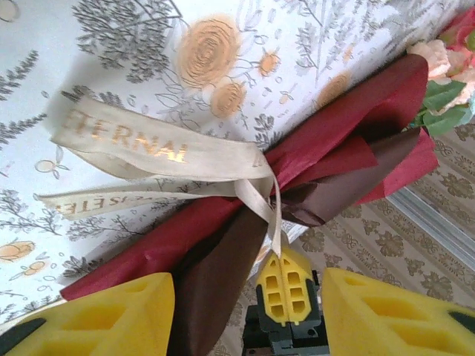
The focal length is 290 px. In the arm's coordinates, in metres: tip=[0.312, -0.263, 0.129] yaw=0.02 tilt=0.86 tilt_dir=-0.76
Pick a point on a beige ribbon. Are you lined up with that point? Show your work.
Beige ribbon: at (148, 147)
Going straight down, the gripper lands at: (129, 142)
Error right in the picture ≈ 0.006 m
Error up in the picture ≈ -0.004 m
Picture right, in the arm's axes = (cos(yaw), sin(yaw)) = (cos(0.02), sin(0.02)) = (1.000, 0.020)
Picture up, in the arm's axes = (-sin(yaw), cos(yaw)) = (-0.020, 1.000)
Move = error right * picture right + error up * picture up = 0.006 * (1.000, 0.020) + (-0.004) * (-0.020, 1.000) = (0.006, -0.004) m
Target = tip + move = (0.312, -0.263) + (0.006, -0.004) = (0.318, -0.267) m
Length of the move = sqrt(0.006^2 + (-0.004)^2) = 0.007 m
Lined up (within 0.02 m)? 0.007 < 0.02, so yes
